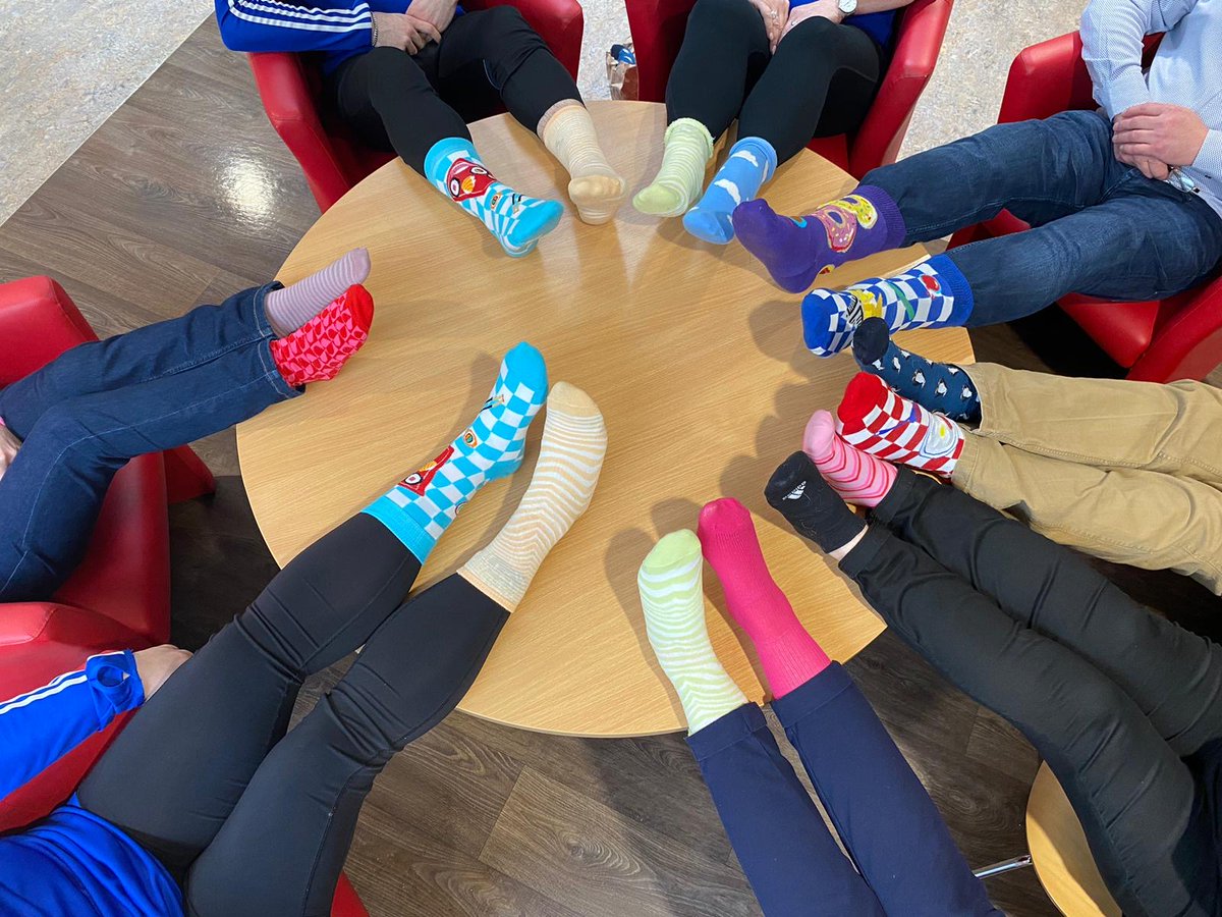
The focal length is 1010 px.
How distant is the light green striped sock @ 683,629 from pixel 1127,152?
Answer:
1.12 meters
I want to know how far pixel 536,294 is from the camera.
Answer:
1.60 meters
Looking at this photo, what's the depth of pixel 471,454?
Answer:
1.41 meters
